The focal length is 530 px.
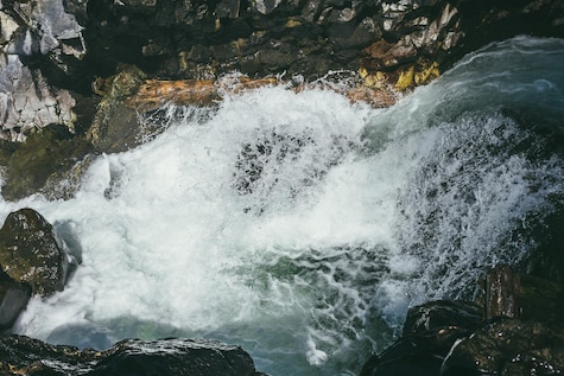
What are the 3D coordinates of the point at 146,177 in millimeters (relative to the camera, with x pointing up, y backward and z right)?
(279, -13647, -3492)

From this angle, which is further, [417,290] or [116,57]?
[116,57]

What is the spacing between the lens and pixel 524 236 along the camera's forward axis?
8.70 meters

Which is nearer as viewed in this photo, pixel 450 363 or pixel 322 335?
pixel 450 363

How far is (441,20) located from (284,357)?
9.30 metres

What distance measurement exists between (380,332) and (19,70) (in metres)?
12.1

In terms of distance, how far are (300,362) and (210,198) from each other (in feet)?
17.1

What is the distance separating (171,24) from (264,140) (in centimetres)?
399

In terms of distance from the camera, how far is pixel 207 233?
1234 centimetres

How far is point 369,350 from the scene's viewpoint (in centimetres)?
897

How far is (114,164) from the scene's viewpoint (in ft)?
46.3

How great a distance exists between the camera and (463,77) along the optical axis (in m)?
13.4

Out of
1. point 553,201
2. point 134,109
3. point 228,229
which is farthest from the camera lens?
point 134,109

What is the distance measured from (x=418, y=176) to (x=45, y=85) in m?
10.7

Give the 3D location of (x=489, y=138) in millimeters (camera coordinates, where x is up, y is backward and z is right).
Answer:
(1010, -10526, 4208)

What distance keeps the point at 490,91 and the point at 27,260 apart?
36.1 ft

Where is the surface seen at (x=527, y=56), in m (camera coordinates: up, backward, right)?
(3.47, -13.63, 6.47)

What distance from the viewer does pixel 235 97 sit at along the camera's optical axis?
46.8 ft

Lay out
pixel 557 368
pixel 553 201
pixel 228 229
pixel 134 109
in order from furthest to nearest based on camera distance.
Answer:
pixel 134 109 > pixel 228 229 > pixel 553 201 > pixel 557 368

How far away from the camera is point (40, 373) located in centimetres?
455

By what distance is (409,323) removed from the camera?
24.1 ft

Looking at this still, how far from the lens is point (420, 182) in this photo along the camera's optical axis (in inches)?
432
